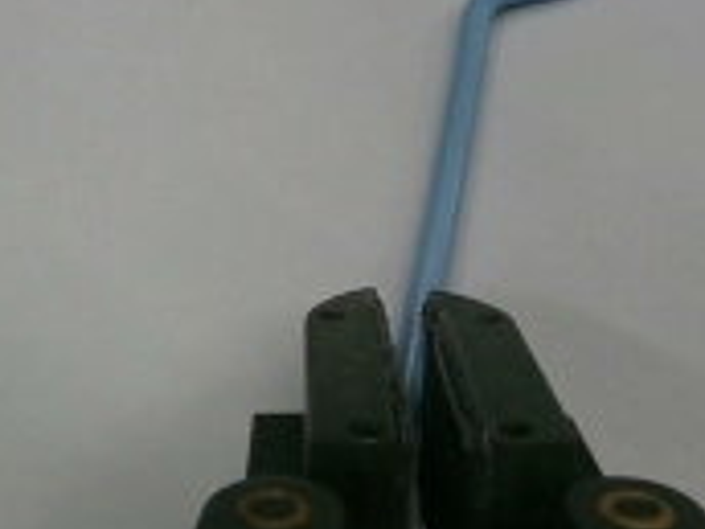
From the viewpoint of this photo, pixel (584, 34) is 131 mm away.
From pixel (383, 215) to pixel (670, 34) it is 50 mm.
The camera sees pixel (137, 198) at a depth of 122 mm.
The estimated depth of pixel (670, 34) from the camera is 131 mm.
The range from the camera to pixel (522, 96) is 128 mm.
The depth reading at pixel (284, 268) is 118 mm.
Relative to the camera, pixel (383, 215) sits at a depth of 121 mm.
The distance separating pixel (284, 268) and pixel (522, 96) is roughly 42 mm.
